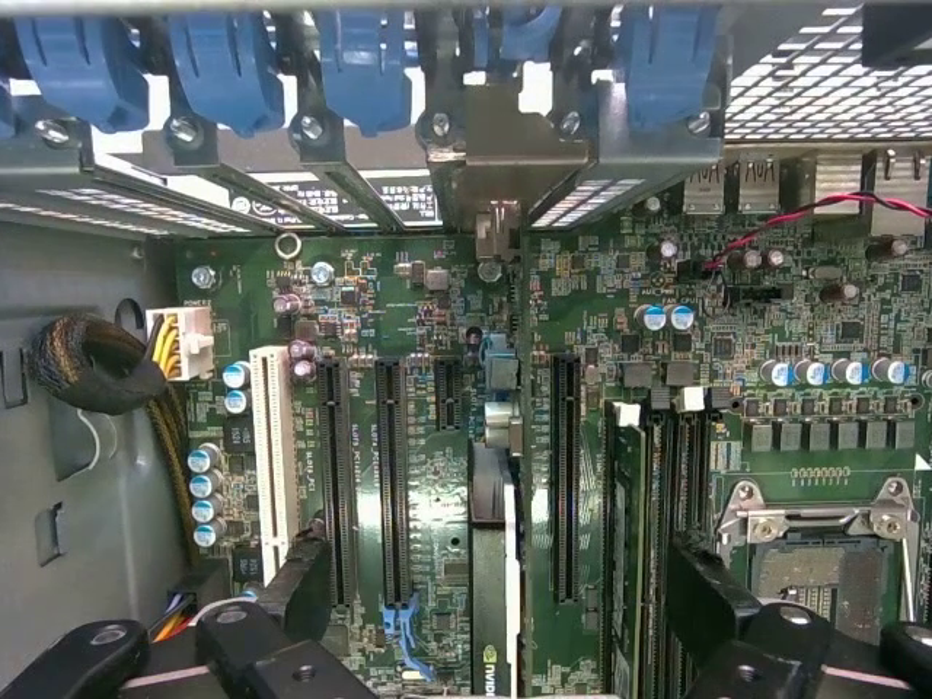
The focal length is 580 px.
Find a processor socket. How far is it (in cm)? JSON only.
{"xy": [817, 539], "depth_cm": 21.0}
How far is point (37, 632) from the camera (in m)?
0.14
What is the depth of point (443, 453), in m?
0.21
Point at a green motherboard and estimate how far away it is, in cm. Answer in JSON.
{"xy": [423, 337], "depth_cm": 20.2}
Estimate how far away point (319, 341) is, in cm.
20.2
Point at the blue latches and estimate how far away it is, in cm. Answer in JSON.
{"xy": [220, 66], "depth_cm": 7.5}
